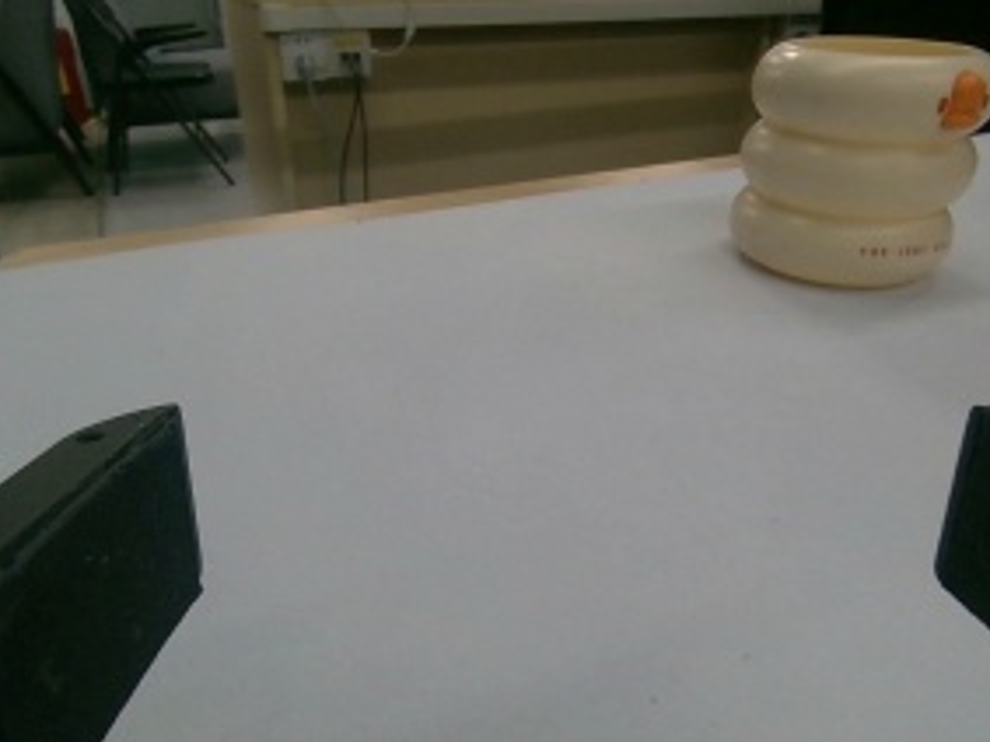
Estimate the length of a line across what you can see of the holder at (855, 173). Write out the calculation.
Physical span ~ 9.6 cm
Edge pixels: (746, 140), (970, 177)
Apparent span = sqrt((970 - 746)**2 + (177 - 140)**2) = 227 px
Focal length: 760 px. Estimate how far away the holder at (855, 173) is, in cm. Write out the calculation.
Distance from the camera = focal length * physical span / apparent span = 760 * 9.6 / 227 = 32.1 cm
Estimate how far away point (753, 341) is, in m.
0.303
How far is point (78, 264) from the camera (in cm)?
37.2
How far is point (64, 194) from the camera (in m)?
2.995
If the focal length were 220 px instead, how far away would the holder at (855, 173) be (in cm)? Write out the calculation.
Distance from the camera = focal length * physical span / apparent span = 220 * 9.6 / 227 = 9.3 cm
